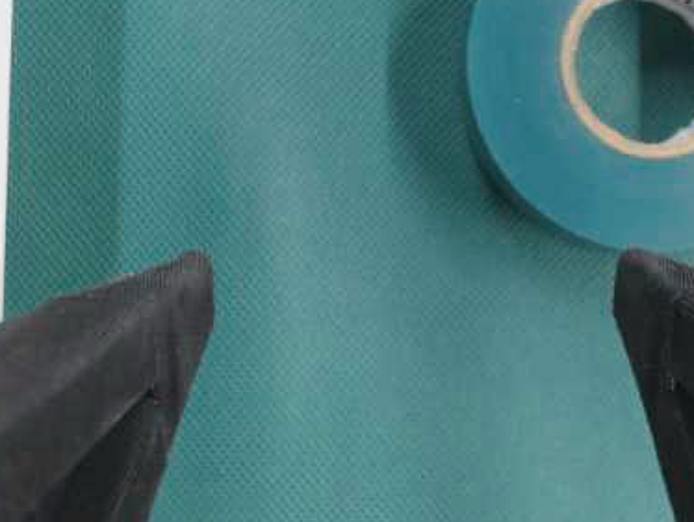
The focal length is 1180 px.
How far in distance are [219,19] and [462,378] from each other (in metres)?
0.085

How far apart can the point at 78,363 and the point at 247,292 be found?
0.112 meters

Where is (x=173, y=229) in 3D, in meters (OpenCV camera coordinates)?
(-0.034, -0.006, 0.232)

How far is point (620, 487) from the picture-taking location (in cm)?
23.5

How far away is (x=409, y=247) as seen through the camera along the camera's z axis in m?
0.234

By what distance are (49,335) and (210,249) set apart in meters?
0.107

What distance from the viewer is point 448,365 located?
234 millimetres

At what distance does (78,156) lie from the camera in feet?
0.758

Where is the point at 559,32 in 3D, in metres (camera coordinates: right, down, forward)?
(0.039, -0.042, 0.217)

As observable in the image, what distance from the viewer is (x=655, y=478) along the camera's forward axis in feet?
0.771

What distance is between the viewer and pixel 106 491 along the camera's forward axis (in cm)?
13.7

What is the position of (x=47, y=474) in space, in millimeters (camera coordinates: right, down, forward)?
(-28, 20, 113)

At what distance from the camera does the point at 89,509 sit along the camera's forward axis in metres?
0.135

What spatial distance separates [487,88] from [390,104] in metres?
0.025

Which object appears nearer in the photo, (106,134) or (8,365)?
(8,365)

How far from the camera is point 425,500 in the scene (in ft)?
0.765

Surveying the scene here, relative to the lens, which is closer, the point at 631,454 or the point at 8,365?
the point at 8,365

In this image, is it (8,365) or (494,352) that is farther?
(494,352)

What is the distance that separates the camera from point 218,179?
0.762 ft

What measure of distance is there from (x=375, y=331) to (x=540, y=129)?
2.02 inches
